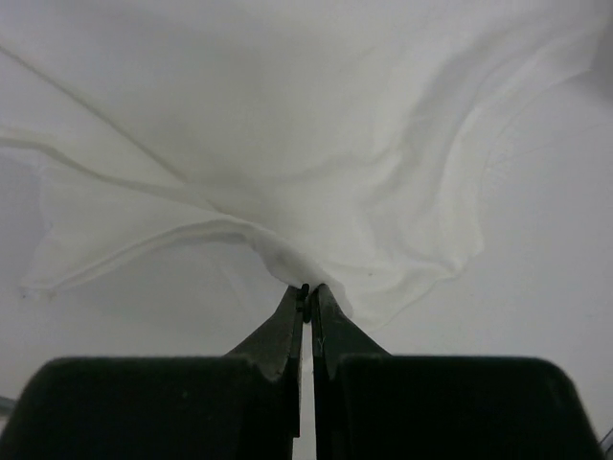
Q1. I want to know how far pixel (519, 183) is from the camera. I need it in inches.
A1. Maybe 10.4 in.

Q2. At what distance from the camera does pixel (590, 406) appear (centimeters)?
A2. It's roughly 34.5 cm from the lens.

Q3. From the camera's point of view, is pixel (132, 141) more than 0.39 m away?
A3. no

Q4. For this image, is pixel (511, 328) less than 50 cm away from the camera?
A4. yes

